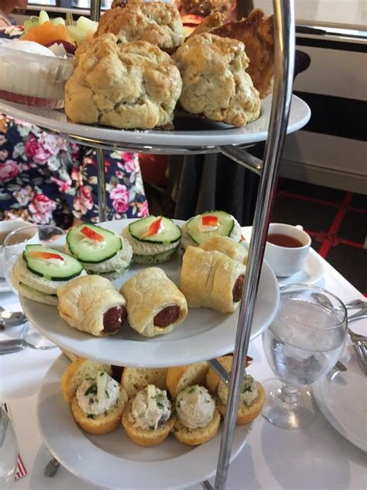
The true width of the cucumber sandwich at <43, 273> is 6.0 centimeters.
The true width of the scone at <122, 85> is 8.1 centimeters.
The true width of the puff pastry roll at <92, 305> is 4.6 centimeters.
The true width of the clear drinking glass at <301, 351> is 7.7 centimeters.
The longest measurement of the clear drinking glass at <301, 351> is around 14.3 centimeters.
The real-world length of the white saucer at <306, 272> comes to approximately 11.7 centimeters.
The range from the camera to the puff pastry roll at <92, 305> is 57.8 centimeters.
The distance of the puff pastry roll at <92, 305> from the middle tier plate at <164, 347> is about 6.6 centimeters.
